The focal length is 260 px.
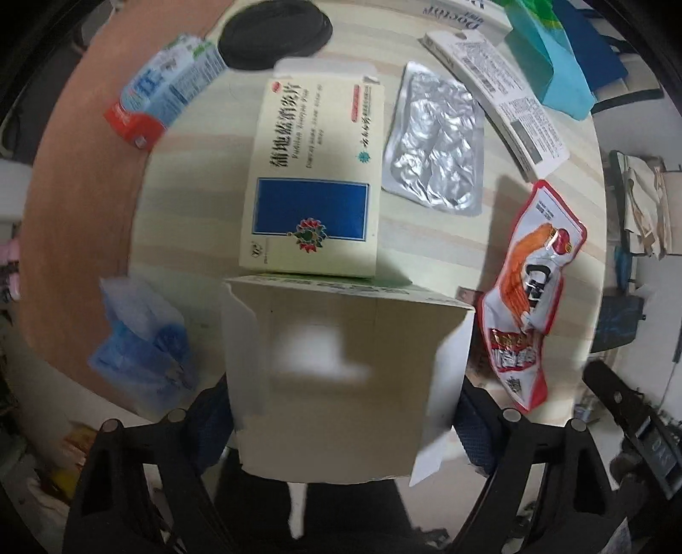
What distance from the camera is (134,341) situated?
0.129 metres

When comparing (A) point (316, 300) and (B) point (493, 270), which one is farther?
(B) point (493, 270)

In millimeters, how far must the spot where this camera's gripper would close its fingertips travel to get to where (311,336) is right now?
53

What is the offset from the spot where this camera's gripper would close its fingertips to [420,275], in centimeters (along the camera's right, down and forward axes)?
(4.9, -4.4, 3.1)

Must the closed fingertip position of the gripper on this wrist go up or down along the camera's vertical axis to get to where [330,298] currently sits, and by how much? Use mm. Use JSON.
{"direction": "up", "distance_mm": 32}

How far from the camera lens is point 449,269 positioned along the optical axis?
0.162 m

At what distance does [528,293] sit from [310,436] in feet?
0.576

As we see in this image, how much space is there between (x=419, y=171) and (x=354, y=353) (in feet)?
0.419

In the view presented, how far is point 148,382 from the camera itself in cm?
13.6

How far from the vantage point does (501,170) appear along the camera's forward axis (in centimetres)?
15.6

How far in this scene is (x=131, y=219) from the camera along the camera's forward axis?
0.142m

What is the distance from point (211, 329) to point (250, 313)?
0.317ft

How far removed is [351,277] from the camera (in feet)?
0.519

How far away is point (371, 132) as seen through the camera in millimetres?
147

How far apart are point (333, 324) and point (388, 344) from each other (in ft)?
0.064

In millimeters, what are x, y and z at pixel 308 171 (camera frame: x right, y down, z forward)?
(-21, -73, 148)

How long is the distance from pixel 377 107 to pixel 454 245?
0.108 metres

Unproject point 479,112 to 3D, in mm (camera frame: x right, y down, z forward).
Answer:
(106, -138, 149)

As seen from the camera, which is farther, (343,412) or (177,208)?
(177,208)

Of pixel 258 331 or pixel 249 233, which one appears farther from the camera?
pixel 249 233

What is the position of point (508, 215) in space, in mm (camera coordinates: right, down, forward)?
(122, -55, 161)

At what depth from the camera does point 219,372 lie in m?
0.159

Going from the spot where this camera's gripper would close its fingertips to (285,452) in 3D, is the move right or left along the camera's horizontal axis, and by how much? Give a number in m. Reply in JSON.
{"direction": "left", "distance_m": 0.022}

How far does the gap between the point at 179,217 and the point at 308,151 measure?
96 millimetres

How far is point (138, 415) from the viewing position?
153 mm
